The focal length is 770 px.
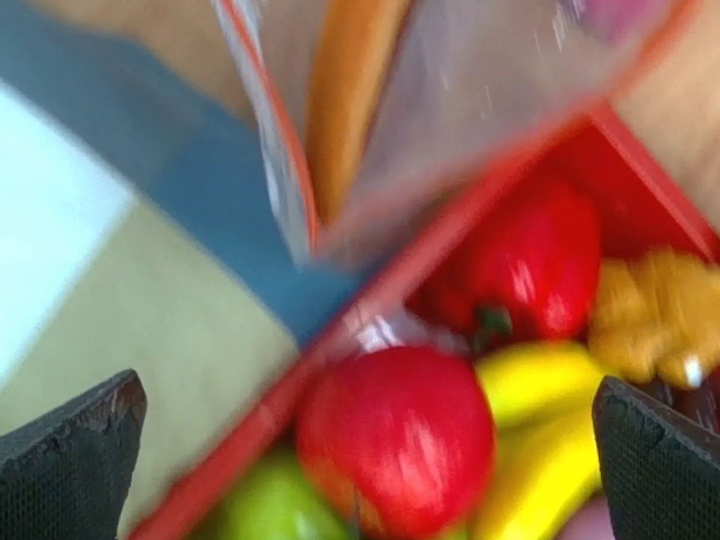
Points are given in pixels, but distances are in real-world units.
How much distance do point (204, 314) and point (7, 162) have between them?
83 mm

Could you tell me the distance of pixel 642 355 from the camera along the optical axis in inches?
14.35

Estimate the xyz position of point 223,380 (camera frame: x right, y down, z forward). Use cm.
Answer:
(-5.3, 4.3, 29.4)

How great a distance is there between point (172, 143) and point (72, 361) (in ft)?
0.30

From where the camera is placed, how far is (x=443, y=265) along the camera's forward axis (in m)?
0.38

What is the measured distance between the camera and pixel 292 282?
1.014 ft

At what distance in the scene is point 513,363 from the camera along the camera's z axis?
14.09 inches

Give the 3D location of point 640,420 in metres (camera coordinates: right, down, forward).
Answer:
(0.046, 0.025, 0.124)

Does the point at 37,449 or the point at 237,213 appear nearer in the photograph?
the point at 37,449

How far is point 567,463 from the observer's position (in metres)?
0.32

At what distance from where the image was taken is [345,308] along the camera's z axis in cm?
32.8

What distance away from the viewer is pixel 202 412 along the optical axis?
292 mm

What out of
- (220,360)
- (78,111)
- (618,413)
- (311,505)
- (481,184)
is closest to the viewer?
(618,413)

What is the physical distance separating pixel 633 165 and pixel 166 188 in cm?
22.3

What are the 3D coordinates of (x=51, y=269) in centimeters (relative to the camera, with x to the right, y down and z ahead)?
(-10.0, 0.0, 24.9)

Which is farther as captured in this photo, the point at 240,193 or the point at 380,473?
the point at 240,193

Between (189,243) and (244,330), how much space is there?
0.04 meters

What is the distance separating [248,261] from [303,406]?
63mm

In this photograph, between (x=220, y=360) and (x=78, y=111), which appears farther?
(x=220, y=360)

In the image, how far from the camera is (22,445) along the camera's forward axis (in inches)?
4.15

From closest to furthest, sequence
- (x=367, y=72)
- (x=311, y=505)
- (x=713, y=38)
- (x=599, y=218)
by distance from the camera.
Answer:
(x=367, y=72) < (x=311, y=505) < (x=599, y=218) < (x=713, y=38)

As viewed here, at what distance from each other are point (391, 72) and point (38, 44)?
0.14m

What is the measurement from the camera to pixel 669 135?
471mm
